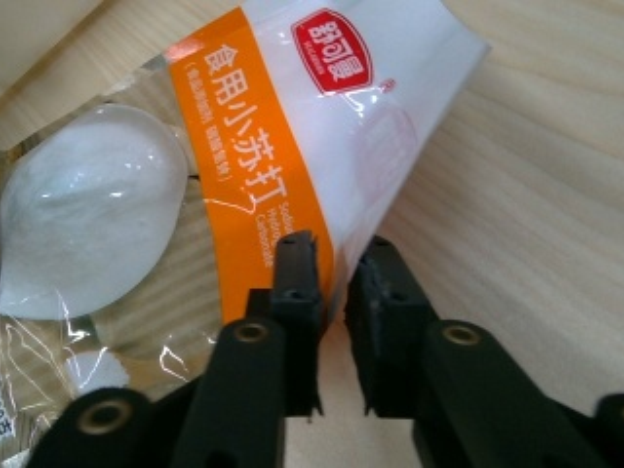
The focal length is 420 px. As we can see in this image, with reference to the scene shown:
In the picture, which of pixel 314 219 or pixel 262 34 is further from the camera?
pixel 262 34

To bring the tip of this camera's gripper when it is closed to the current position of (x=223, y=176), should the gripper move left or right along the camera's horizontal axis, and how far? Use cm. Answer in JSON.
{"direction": "left", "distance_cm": 3.2}

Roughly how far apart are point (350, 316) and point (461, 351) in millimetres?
32

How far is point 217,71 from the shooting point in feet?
0.509

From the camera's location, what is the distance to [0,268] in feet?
0.469

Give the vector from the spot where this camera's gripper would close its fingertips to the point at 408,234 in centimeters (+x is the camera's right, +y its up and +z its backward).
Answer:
(2.8, 0.8, -2.5)

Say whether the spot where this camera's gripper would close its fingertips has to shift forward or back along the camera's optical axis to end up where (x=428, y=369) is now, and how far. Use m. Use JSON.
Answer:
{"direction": "back", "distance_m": 0.046}

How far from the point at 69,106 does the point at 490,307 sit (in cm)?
21.1

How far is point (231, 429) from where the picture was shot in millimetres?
51

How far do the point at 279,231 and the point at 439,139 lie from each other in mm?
70

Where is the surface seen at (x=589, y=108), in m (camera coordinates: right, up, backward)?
(0.088, 0.040, -0.139)

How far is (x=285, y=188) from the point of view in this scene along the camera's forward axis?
12.0cm

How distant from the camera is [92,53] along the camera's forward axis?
218mm

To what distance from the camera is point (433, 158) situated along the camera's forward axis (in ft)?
0.477

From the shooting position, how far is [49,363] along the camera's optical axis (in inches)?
5.15

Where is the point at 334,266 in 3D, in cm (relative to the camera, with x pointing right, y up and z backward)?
(0.5, -0.8, -10.1)

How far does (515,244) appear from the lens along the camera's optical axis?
129 millimetres

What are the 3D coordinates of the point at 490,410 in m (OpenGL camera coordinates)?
(0.023, -0.022, -0.055)

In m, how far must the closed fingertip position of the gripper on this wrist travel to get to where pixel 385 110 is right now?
0.045

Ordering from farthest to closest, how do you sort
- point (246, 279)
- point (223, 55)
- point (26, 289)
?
point (223, 55) → point (26, 289) → point (246, 279)

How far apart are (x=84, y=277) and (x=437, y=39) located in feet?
0.423

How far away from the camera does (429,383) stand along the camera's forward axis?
65 mm

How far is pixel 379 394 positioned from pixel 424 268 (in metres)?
0.063

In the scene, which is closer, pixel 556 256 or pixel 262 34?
pixel 556 256

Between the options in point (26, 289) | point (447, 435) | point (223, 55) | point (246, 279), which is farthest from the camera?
point (223, 55)

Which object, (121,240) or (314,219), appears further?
(121,240)

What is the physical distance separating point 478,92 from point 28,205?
0.555ft
